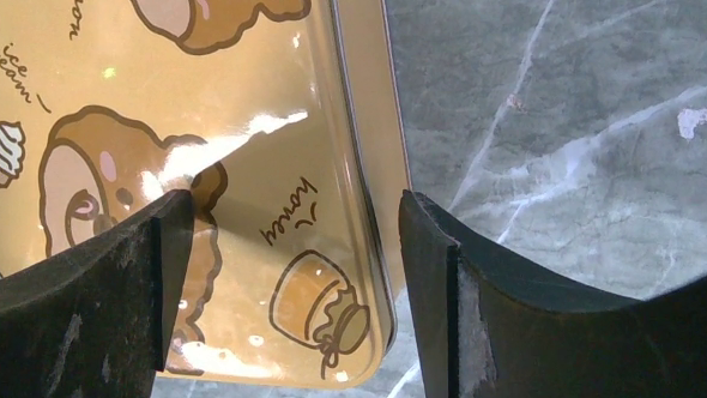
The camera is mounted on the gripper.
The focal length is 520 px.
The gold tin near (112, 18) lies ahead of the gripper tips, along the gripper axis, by 0.035 meters.
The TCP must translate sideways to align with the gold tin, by 0.051 meters left.
